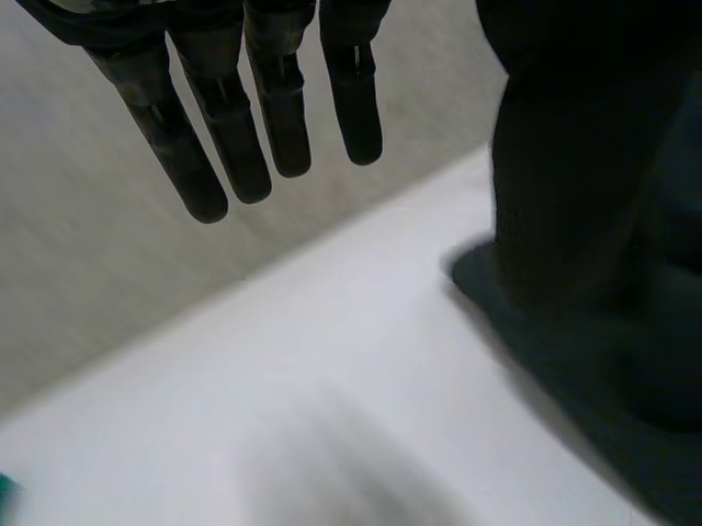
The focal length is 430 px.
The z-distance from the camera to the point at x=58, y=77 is 23.8 in.
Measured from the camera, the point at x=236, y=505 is 12.0 in away.
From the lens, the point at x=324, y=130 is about 31.4 in away.
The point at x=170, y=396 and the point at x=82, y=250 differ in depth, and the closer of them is the point at x=170, y=396.
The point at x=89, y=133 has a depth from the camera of 24.9 in.
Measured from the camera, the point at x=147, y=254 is 27.4 in away.
